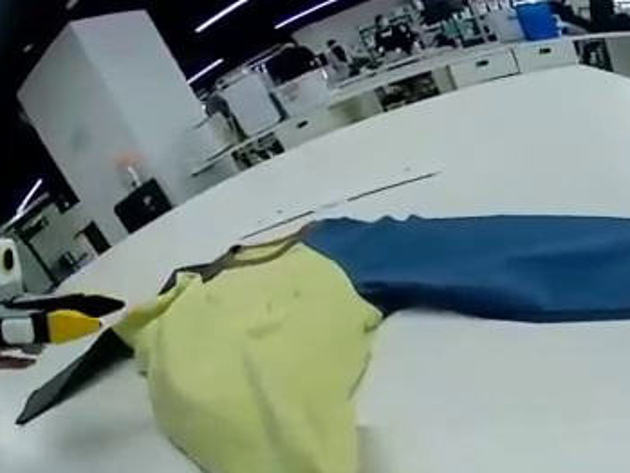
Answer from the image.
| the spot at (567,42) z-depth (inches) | 66.2 |
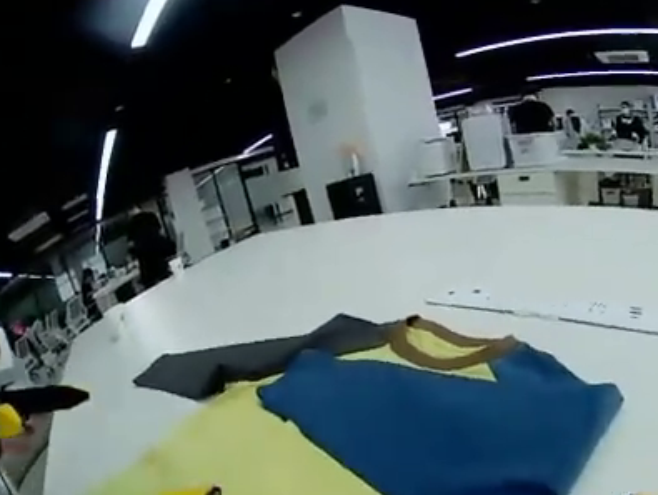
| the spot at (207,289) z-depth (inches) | 38.1 |
